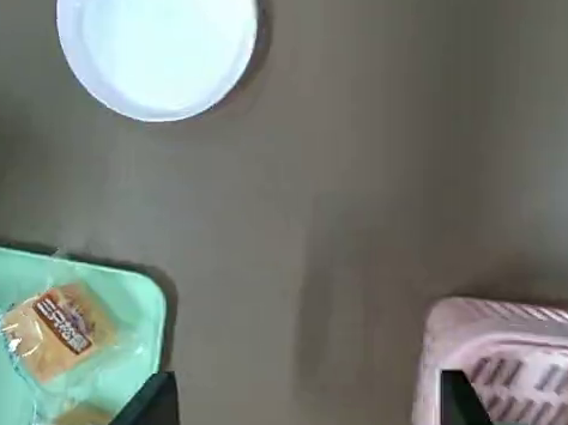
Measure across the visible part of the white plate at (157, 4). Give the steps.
Physical size ≈ 18.8 cm
Edges: (56, 22), (257, 22)
Apparent size = 257 - 56 = 201 px
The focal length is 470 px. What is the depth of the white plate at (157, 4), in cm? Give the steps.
Depth = focal length * physical size / apparent size = 470 * 18.8 / 201 = 44.0 cm
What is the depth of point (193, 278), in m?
0.476
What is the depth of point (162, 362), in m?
0.489
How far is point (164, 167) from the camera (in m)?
0.461
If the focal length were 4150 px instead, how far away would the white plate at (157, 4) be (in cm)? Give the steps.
Depth = focal length * physical size / apparent size = 4150 * 18.8 / 201 = 388.2 cm
